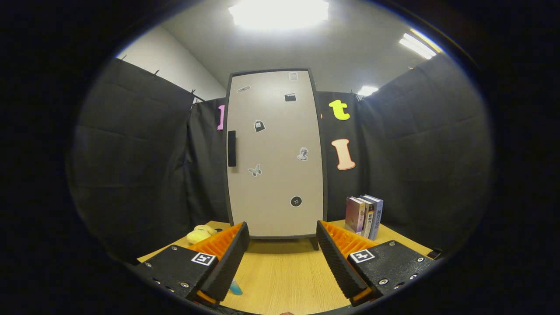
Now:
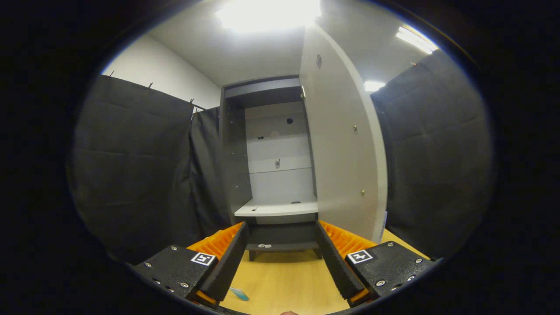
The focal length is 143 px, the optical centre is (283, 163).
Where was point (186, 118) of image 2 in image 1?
[186, 107]
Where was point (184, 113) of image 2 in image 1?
[185, 102]
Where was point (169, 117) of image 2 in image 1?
[174, 104]
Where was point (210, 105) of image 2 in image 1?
[209, 97]
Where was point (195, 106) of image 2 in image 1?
[195, 97]
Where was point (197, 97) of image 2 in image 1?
[198, 88]
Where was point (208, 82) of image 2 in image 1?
[209, 76]
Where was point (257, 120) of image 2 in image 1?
hidden
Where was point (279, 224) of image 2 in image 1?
hidden
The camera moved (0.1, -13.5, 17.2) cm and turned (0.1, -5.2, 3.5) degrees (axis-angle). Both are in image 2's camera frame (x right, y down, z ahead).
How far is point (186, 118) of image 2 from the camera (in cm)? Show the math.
Same point in image 1: (186, 107)
Lens distortion: too large to triangulate
Estimated depth ≈ 117.0 cm
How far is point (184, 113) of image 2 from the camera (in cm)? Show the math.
Same point in image 1: (185, 102)
Lens distortion: too large to triangulate
Estimated depth ≈ 114.8 cm
